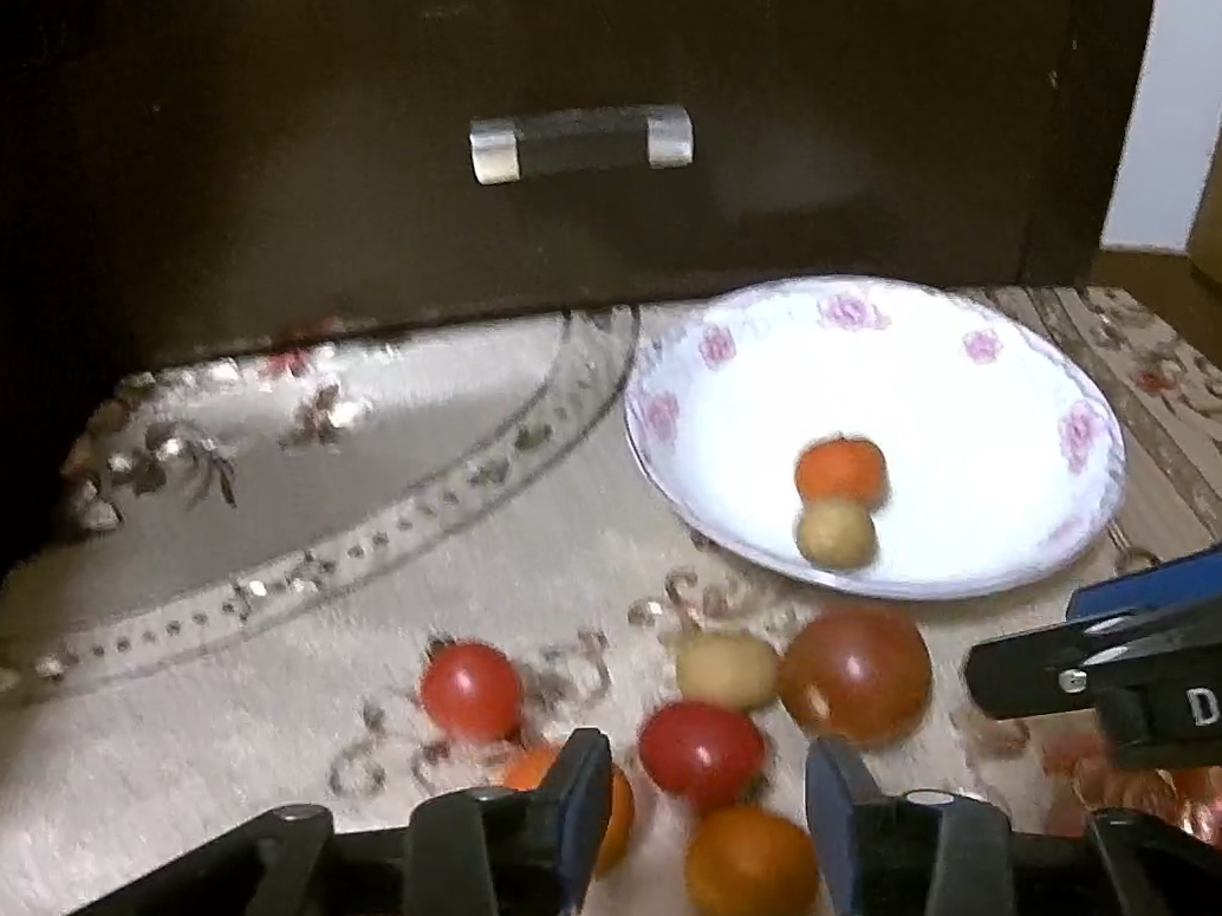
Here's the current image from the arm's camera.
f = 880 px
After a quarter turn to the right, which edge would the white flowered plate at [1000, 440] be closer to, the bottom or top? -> Bottom.
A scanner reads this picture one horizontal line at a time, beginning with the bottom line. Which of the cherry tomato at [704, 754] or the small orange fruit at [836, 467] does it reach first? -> The cherry tomato.
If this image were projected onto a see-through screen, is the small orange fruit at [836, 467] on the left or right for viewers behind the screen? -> Left.
